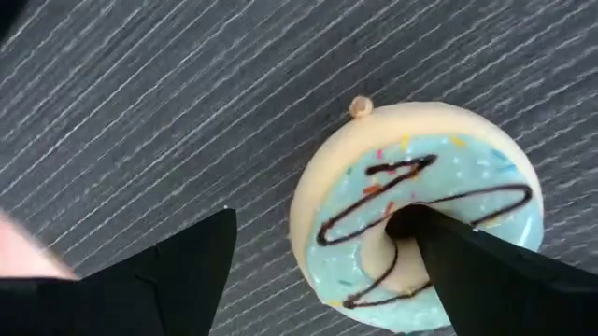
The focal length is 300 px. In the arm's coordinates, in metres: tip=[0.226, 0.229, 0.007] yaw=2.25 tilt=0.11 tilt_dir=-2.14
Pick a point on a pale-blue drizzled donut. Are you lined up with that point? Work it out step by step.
Pale-blue drizzled donut: at (353, 205)
Going straight down, the gripper lands at: (328, 222)
Offset right in the image ≈ 0.006 m
Offset up in the image ≈ 0.012 m
Image right, in the arm's axes = (cos(yaw), sin(yaw)) = (cos(2.25), sin(2.25)) = (-0.628, 0.778)
Image up, in the arm's axes = (-sin(yaw), cos(yaw)) = (-0.778, -0.628)
Move = offset right × image right + offset up × image up = 0.006 × (-0.628, 0.778) + 0.012 × (-0.778, -0.628) = (-0.013, -0.003) m
New position = tip + move = (0.226, 0.229) + (-0.013, -0.003) = (0.213, 0.226) m
Distance to move = √((-0.013)² + (-0.003)²) = 0.013 m
Lined up (within 0.02 m)? 0.013 < 0.02, so yes
